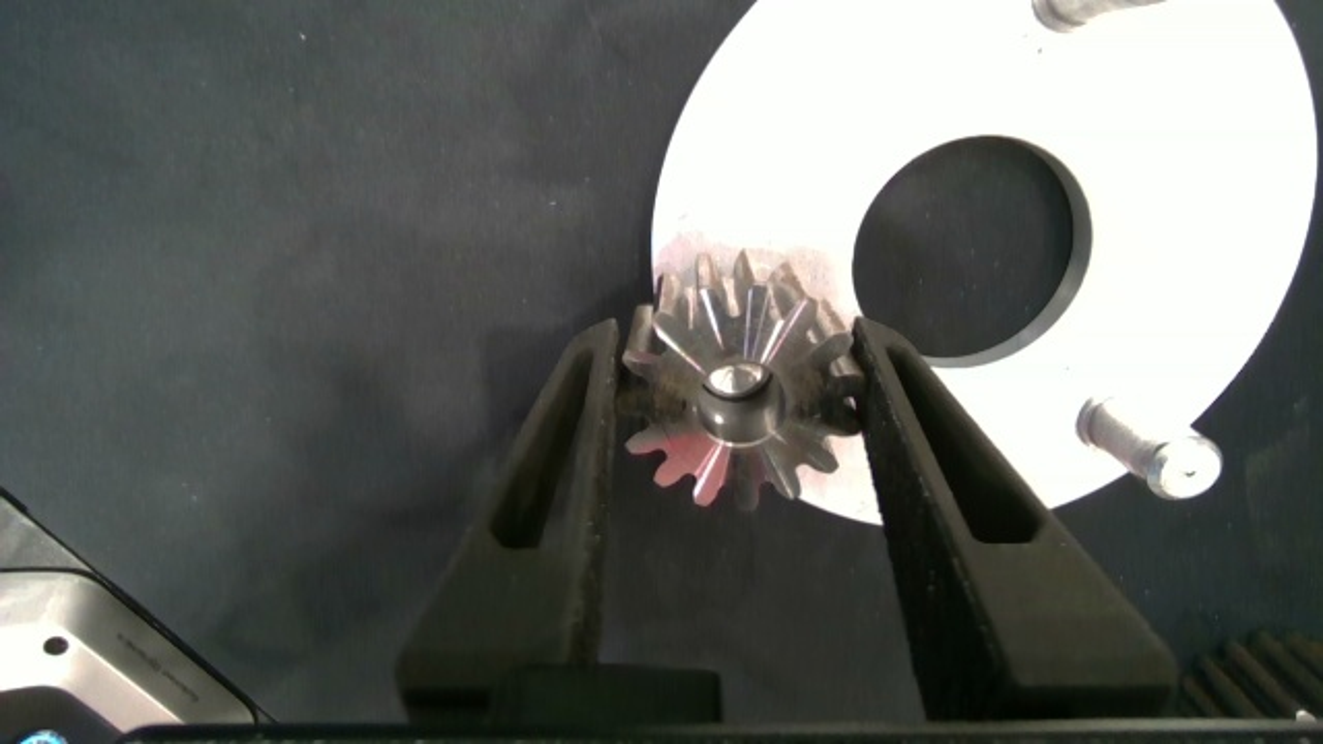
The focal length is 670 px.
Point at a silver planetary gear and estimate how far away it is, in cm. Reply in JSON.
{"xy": [736, 350], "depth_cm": 10.8}
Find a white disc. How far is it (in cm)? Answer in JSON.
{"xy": [1154, 100], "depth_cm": 13.0}
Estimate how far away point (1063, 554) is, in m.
0.073
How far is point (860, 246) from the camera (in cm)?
15.0
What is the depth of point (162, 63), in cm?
14.4
